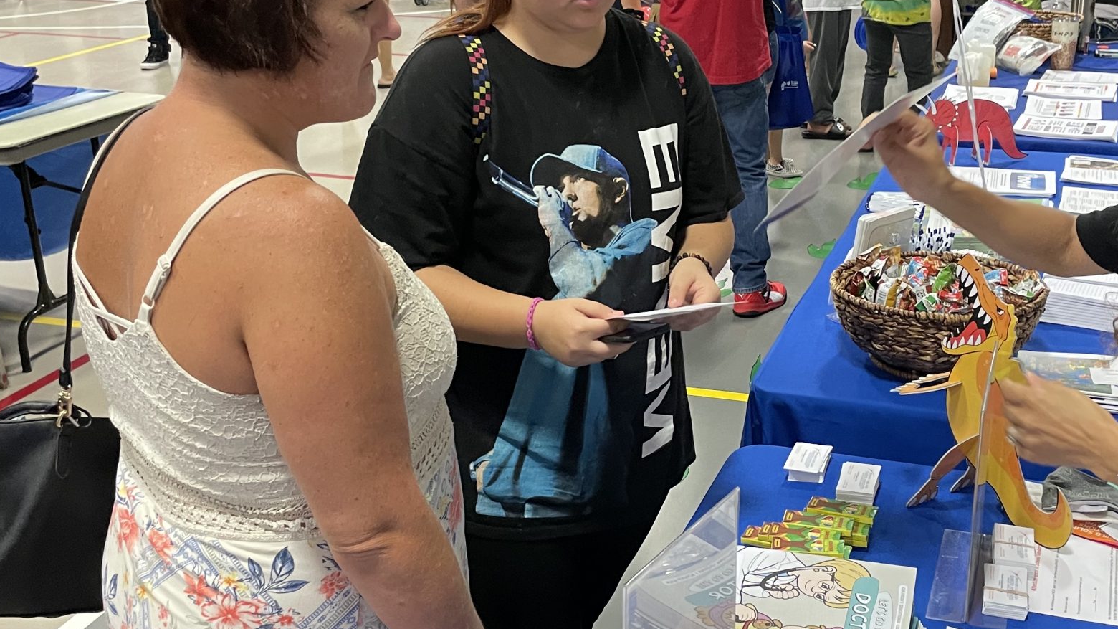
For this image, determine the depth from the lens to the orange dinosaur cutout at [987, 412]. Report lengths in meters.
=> approximately 1.611 m
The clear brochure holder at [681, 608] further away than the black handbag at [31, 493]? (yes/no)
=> no
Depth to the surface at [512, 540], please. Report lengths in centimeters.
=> approximately 191.8 cm
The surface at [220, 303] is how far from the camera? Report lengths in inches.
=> approximately 51.8 in
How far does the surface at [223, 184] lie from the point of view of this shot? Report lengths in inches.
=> approximately 52.3 in
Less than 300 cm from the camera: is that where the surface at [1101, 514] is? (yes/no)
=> yes
